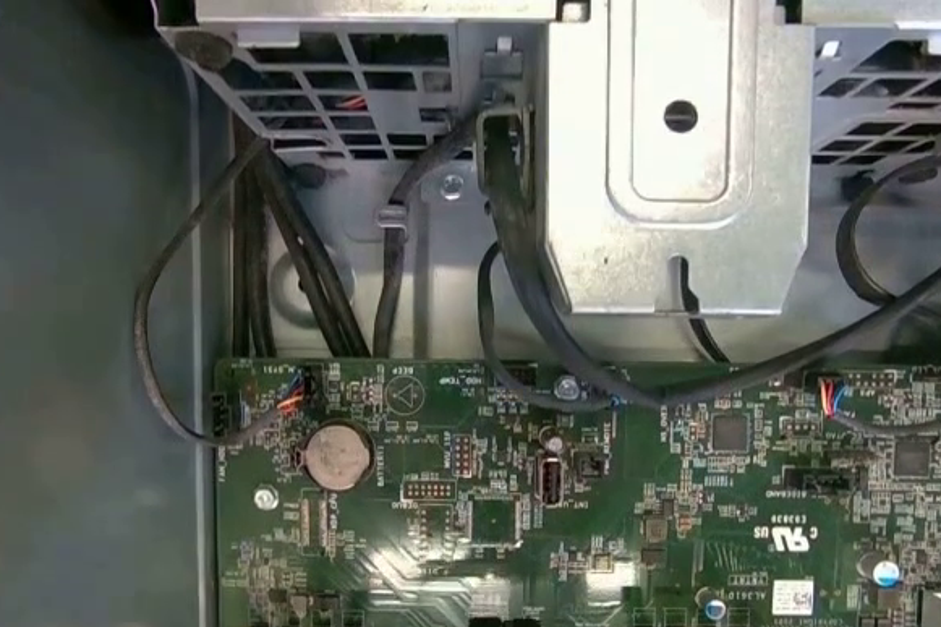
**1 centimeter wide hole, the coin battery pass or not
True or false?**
False.

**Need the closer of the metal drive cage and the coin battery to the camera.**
The metal drive cage.

